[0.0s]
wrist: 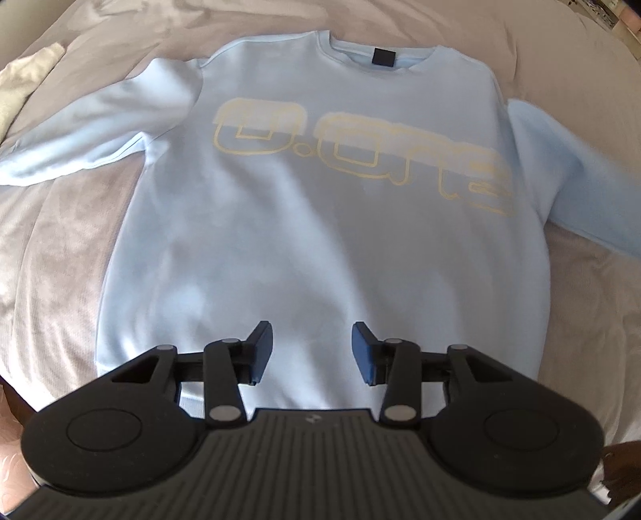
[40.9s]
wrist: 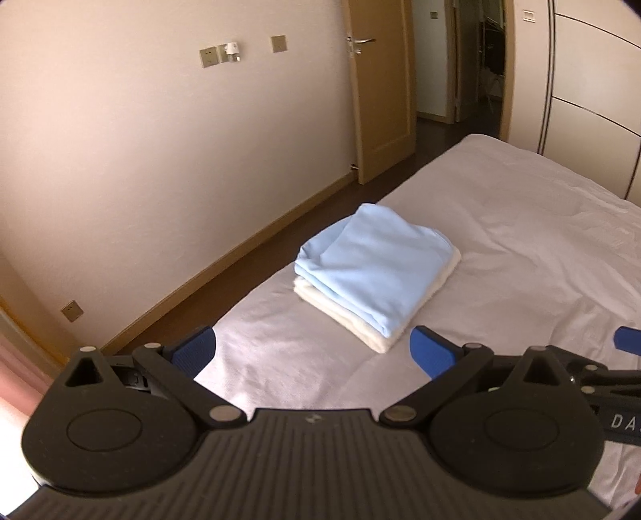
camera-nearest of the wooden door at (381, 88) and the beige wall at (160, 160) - the beige wall
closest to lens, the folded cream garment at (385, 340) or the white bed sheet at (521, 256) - the folded cream garment
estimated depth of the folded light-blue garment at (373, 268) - 21 inches
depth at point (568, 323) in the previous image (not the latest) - 10 inches
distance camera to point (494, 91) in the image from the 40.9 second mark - 145 inches
